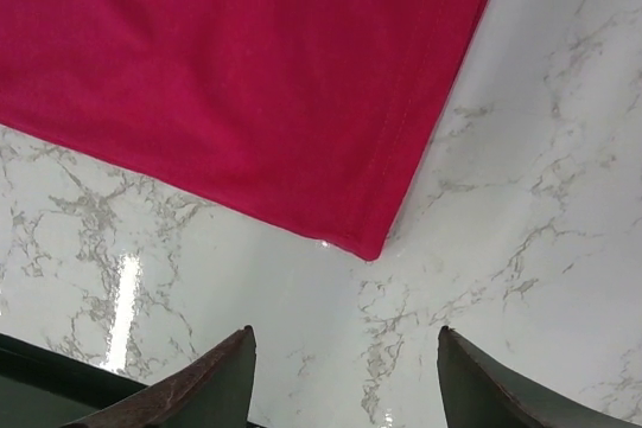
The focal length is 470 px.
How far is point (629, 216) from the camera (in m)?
0.213
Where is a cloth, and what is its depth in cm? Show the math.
Location: (288, 108)
Opposite edges: (10, 126), (433, 126)
Size in pixels = 433 - 10 = 423 px
Actual size ≈ 19.5 cm
Depth = focal length * actual size / size in pixels = 470 * 19.5 / 423 = 21.7 cm
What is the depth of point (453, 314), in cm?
25.1
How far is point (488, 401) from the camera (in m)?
0.095
